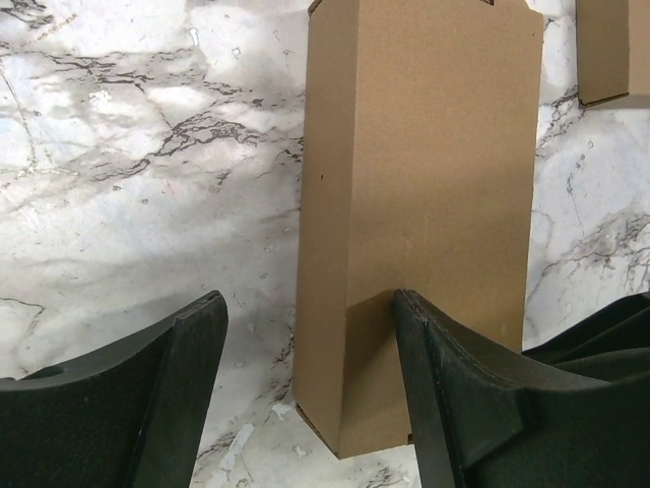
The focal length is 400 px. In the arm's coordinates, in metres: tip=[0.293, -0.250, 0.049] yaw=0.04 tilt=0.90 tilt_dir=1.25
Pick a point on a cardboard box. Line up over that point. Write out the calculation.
Cardboard box: at (423, 86)
Spot straight below the gripper: (278, 285)
Error right in the picture ≈ 0.040 m
Error up in the picture ≈ 0.080 m
Picture right, in the arm's axes = (cos(yaw), sin(yaw)) = (cos(0.04), sin(0.04)) = (0.999, 0.040)
Picture up, in the arm's axes = (-sin(yaw), cos(yaw)) = (-0.040, 0.999)
Move = error right · picture right + error up · picture up = 0.040 · (0.999, 0.040) + 0.080 · (-0.040, 0.999) = (0.037, 0.082) m
Goal = tip + move = (0.293, -0.250) + (0.037, 0.082) = (0.330, -0.168) m
Length of the move = √(0.037² + 0.082²) = 0.090 m
Lined up already (within 0.02 m)? 0.090 ≥ 0.02, so no
